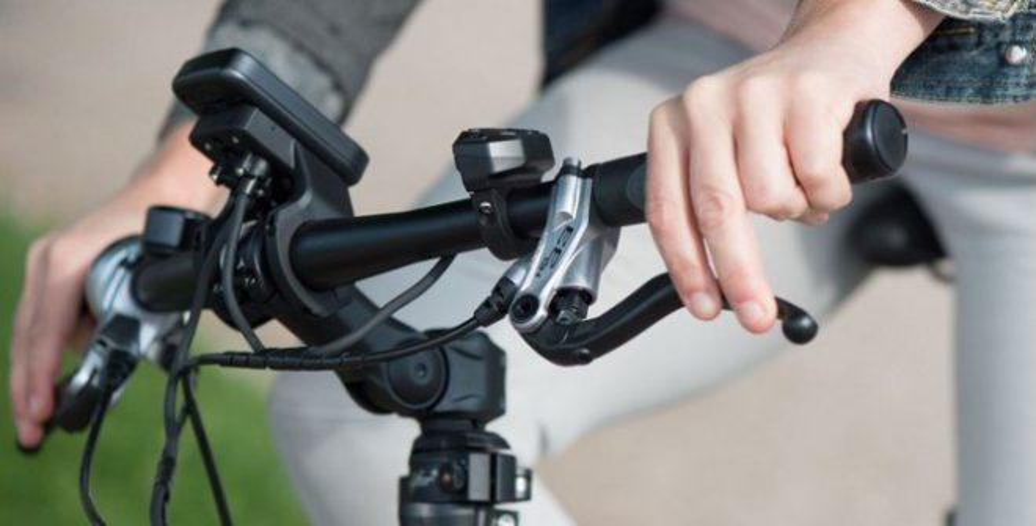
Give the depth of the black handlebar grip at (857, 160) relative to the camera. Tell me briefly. About 3.8ft from the camera.
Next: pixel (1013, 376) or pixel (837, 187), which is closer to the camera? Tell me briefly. Pixel (837, 187) is in front.
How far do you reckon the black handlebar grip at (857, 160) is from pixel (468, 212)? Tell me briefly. Close to 0.6ft.
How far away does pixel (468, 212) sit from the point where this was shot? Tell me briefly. Pixel (468, 212) sits about 4.1ft away.
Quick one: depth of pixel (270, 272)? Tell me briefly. Looks like 4.3ft.
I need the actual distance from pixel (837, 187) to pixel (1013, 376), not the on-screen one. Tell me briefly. approx 1.9ft
